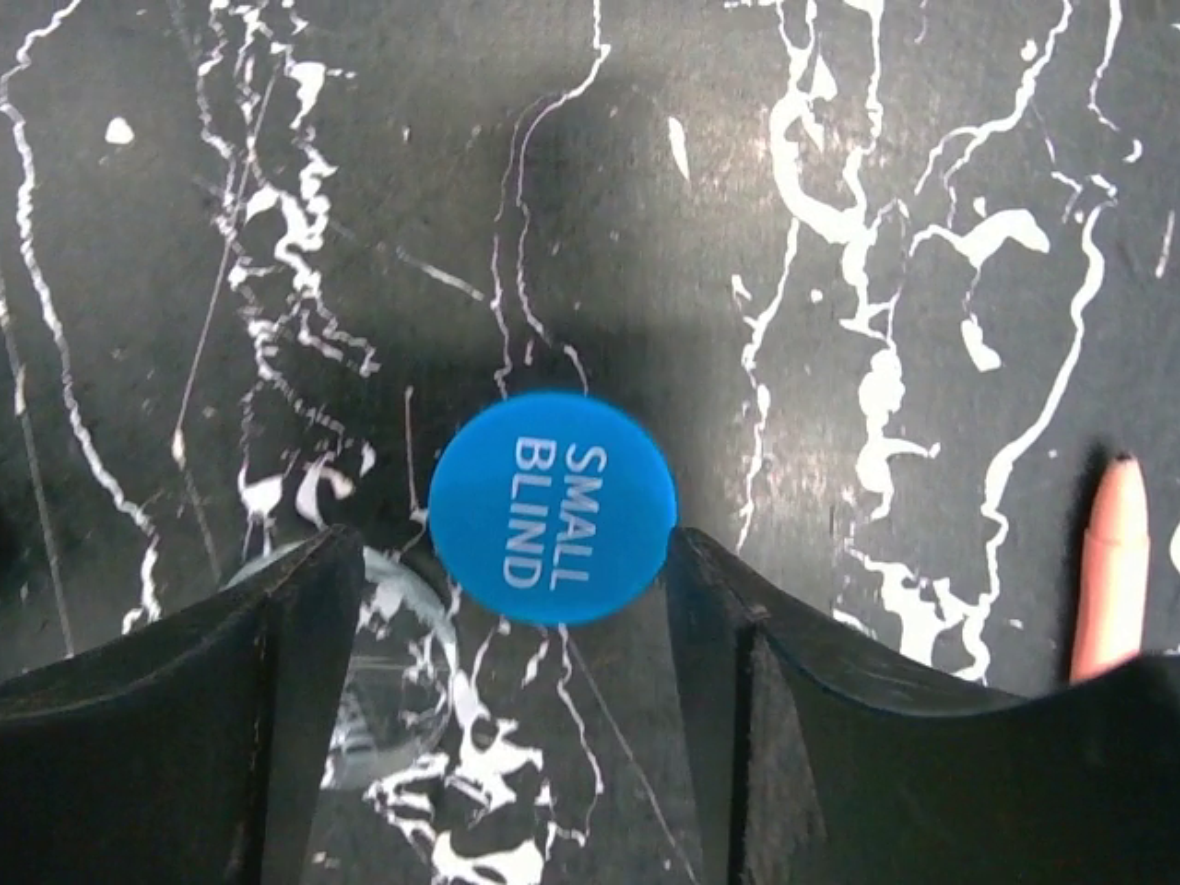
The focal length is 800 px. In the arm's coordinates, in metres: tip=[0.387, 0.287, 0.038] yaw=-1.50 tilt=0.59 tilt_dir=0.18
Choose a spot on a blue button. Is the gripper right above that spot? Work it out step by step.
Blue button: pixel (552, 487)
Where the gripper would land: (515, 521)
Error right in the image ≈ 0.008 m
Error up in the image ≈ 0.007 m
Image right, in the arm's axes = (cos(yaw), sin(yaw)) = (cos(-1.50), sin(-1.50)) = (0.071, -0.997)
Image up, in the arm's axes = (-sin(yaw), cos(yaw)) = (0.997, 0.071)
Move = error right · image right + error up · image up = 0.008 · (0.071, -0.997) + 0.007 · (0.997, 0.071) = (0.008, -0.007) m
Target = tip + move = (0.387, 0.287) + (0.008, -0.007) = (0.395, 0.280) m
Distance to move = √(0.008² + (-0.007)²) = 0.011 m
Lined up (within 0.02 m)? 0.011 < 0.02, so yes
